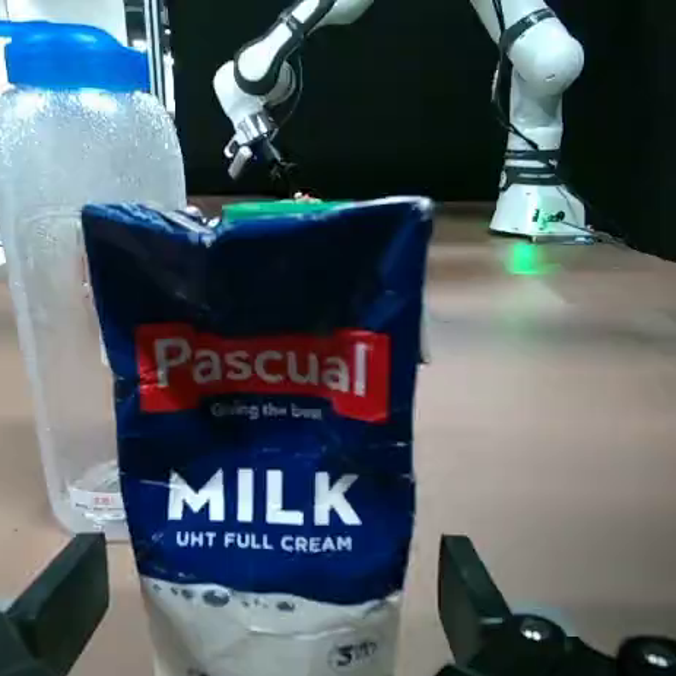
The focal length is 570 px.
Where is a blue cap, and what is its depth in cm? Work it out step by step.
Pixel: (48, 54)
Edge pixels: (5, 53), (148, 59)
Apparent size = sqrt((148 - 5)^2 + (59 - 53)^2) = 143 px
True size ≈ 5.9 cm
Depth = focal length * true size / apparent size = 570 * 5.9 / 143 = 23.5 cm
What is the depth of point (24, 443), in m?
0.41
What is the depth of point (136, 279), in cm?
11.5
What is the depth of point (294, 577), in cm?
13.1
